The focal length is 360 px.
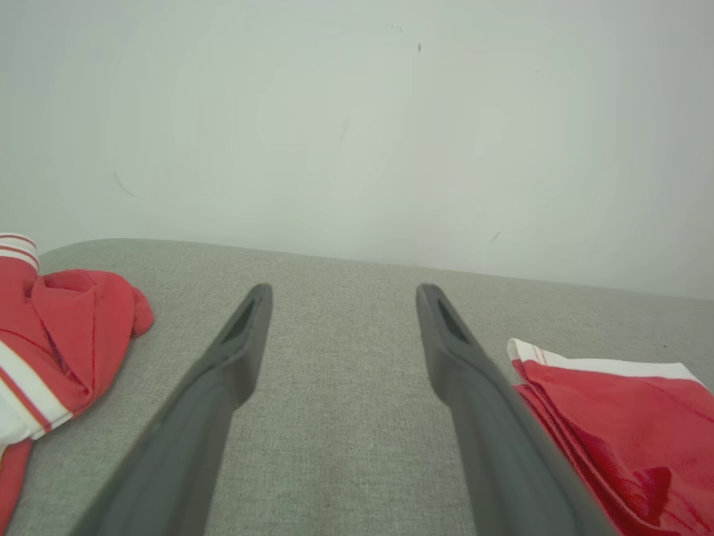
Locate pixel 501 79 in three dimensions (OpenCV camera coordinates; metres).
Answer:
(0.185, -0.243, 0.472)

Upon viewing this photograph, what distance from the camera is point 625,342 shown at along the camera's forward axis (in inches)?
13.45

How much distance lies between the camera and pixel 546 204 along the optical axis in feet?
1.808

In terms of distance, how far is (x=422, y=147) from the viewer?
501mm

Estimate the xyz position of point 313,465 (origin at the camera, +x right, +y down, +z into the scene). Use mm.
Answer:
(-24, 108, 188)

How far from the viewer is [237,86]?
17.74 inches

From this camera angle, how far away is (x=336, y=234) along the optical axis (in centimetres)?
54.6

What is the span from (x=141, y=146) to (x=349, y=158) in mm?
282

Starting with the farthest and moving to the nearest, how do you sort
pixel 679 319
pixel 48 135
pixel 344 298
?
pixel 48 135
pixel 679 319
pixel 344 298

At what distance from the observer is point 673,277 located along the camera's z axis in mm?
624

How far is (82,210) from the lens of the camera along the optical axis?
0.496 m

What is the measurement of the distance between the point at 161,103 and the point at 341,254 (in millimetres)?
318

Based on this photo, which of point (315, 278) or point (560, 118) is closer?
point (315, 278)

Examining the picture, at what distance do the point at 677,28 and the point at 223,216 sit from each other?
0.655 m

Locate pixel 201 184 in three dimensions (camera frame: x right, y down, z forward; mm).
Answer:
(-221, -119, 497)

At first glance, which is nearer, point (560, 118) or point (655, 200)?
point (560, 118)

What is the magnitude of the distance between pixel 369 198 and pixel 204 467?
484 mm

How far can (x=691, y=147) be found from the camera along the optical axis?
52.9cm

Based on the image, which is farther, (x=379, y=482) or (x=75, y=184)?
(x=75, y=184)

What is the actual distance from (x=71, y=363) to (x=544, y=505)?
0.784 ft

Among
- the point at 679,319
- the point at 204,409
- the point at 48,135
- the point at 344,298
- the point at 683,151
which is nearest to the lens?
the point at 204,409

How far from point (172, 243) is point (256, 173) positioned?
0.155 meters

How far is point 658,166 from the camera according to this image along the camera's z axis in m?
0.537
